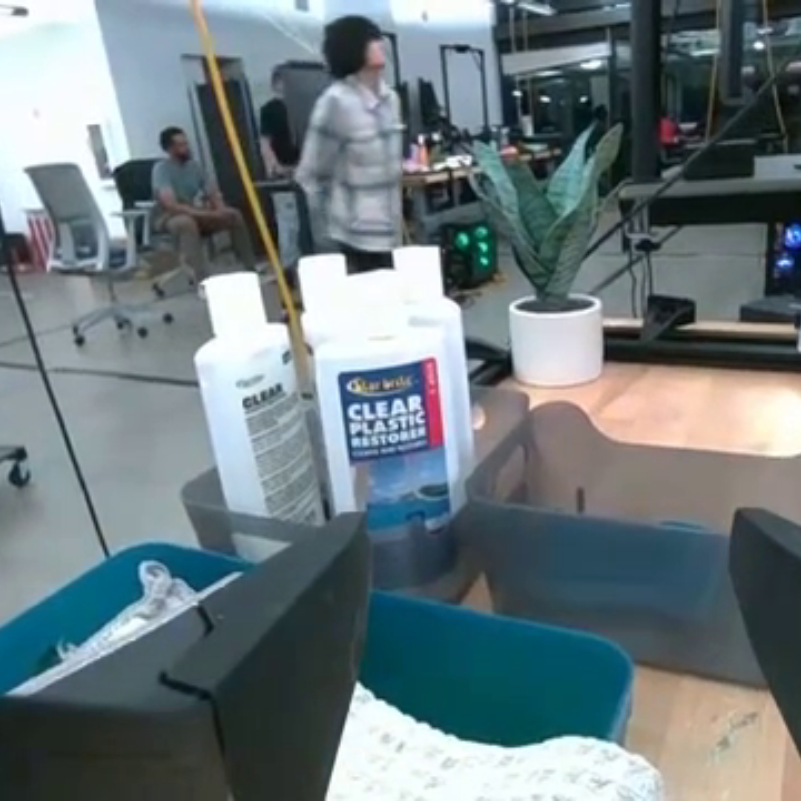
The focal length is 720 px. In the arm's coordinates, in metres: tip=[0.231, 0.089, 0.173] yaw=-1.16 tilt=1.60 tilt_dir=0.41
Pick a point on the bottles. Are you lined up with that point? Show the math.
Bottles: at (366, 401)
Going straight down, the gripper lands: below the picture
Error right in the picture ≈ -0.070 m
Error up in the picture ≈ 0.228 m
Picture right, in the arm's axes = (cos(yaw), sin(yaw)) = (cos(-1.16), sin(-1.16)) = (0.399, -0.917)
Picture up, in the arm's axes = (-sin(yaw), cos(yaw)) = (0.917, 0.399)
Move = error right * picture right + error up * picture up = -0.070 * (0.399, -0.917) + 0.228 * (0.917, 0.399) = (0.181, 0.155) m
New position = tip + move = (0.231, 0.089) + (0.181, 0.155) = (0.412, 0.244) m
Distance to move = sqrt(0.181^2 + 0.155^2) = 0.238 m
Lined up (within 0.02 m)? 0.238 >= 0.02, so no
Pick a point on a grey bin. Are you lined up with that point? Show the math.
Grey bin: at (697, 535)
Going straight down, the gripper lands: below the picture
Error right in the picture ≈ 0.070 m
Error up in the picture ≈ 0.166 m
Picture right, in the arm's axes = (cos(yaw), sin(yaw)) = (cos(-1.16), sin(-1.16)) = (0.399, -0.917)
Picture up, in the arm's axes = (-sin(yaw), cos(yaw)) = (0.917, 0.399)
Move = error right * picture right + error up * picture up = 0.070 * (0.399, -0.917) + 0.166 * (0.917, 0.399) = (0.180, 0.002) m
New position = tip + move = (0.231, 0.089) + (0.180, 0.002) = (0.411, 0.091) m
Distance to move = sqrt(0.180^2 + 0.002^2) = 0.180 m
Lined up (within 0.02 m)? 0.180 >= 0.02, so no
